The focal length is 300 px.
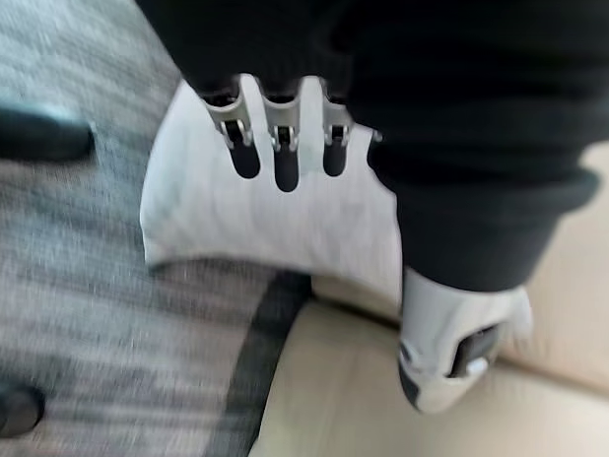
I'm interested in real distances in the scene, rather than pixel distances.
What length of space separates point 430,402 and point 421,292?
3.6 cm

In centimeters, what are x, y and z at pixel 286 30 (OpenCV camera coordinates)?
(-0.3, -3.9, 6.1)

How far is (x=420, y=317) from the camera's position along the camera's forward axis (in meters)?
0.068

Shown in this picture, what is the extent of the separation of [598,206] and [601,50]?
0.177 metres

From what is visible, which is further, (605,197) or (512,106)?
(605,197)

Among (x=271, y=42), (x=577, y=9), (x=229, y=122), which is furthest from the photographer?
(x=229, y=122)

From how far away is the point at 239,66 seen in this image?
0.245 feet

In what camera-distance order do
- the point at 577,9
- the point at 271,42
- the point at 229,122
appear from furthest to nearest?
the point at 229,122, the point at 271,42, the point at 577,9

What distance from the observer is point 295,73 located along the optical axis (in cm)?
7.2

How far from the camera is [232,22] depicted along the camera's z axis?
63mm

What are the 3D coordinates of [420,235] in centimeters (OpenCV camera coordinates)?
(2.4, 0.2, 6.1)

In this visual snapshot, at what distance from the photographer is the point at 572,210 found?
0.051 m

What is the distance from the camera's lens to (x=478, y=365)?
6.9cm

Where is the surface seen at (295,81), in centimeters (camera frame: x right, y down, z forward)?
(-0.2, -3.7, 7.6)

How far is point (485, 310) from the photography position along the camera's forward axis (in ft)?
0.198

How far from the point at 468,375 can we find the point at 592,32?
0.070 meters

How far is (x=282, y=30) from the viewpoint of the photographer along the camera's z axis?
0.061 metres

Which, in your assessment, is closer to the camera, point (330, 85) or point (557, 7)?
point (557, 7)

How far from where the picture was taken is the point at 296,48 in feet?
0.211

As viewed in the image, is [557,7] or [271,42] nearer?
[557,7]

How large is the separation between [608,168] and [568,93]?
18.5 cm

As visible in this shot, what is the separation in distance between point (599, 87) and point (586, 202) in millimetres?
20
